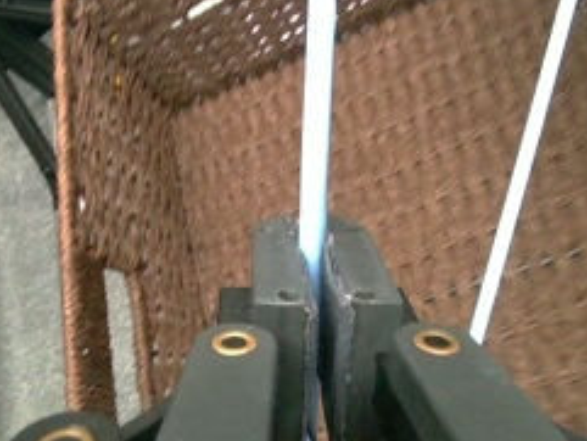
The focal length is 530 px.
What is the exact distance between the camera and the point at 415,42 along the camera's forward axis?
1.087ft

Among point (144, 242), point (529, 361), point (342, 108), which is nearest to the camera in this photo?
point (529, 361)

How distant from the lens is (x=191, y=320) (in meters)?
0.297

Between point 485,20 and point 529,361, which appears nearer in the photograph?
point 529,361

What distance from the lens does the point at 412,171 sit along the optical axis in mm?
305

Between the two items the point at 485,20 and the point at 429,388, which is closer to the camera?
the point at 429,388

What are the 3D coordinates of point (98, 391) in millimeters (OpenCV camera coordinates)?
(-80, 70, 210)

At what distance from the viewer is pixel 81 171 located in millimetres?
246

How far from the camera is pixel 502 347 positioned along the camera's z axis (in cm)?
26.2

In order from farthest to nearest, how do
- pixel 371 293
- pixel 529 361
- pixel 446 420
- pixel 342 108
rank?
pixel 342 108 → pixel 529 361 → pixel 371 293 → pixel 446 420

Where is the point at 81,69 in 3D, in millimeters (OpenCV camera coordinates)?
(-112, -80, 273)

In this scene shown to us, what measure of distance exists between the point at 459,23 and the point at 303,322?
0.297 meters

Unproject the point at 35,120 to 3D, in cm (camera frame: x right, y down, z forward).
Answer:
(-59.4, -23.0, 117.3)

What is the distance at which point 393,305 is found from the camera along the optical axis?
0.079 m

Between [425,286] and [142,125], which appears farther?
[142,125]

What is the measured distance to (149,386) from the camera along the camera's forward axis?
0.243 metres

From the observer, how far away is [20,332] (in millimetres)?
1096

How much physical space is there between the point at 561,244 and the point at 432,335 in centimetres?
22.3

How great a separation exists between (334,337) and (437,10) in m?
0.300

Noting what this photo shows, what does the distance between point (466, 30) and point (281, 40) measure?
112 millimetres

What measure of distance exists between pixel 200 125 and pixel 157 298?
0.138m

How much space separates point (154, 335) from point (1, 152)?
49.27 inches

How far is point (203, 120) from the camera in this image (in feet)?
1.188
